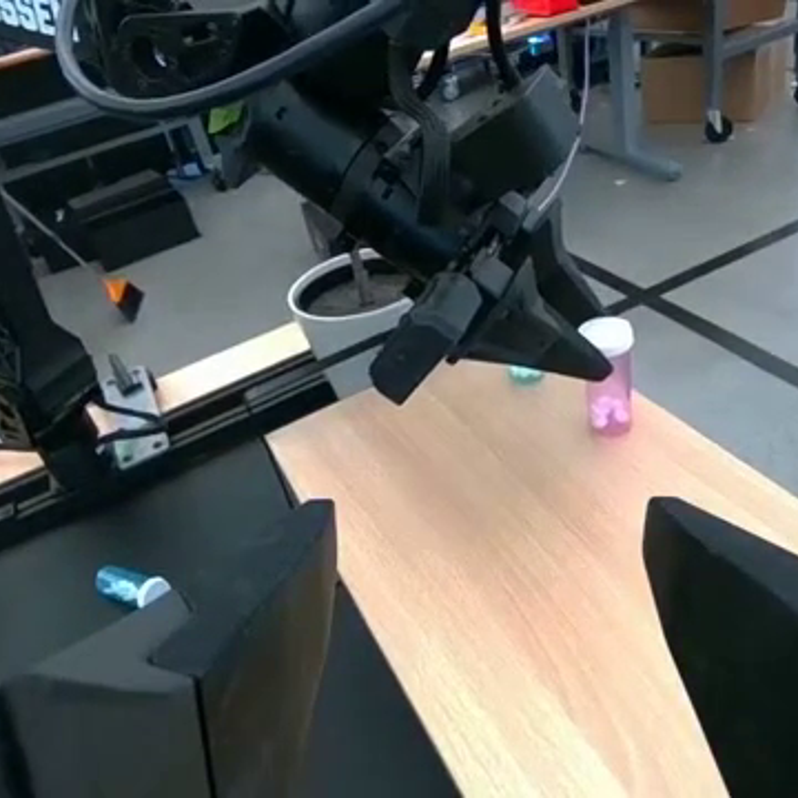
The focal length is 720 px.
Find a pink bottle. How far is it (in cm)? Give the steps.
Pixel: (608, 389)
Endpoints: (607, 318), (607, 433)
Span in pixels = 433 - 318 = 115 px
True span ≈ 6.3 cm
Depth = focal length × true span / span in pixels = 720 × 6.3 / 115 = 39.4 cm
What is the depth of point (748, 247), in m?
2.517
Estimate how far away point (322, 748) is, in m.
0.435
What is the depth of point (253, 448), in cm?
69.7
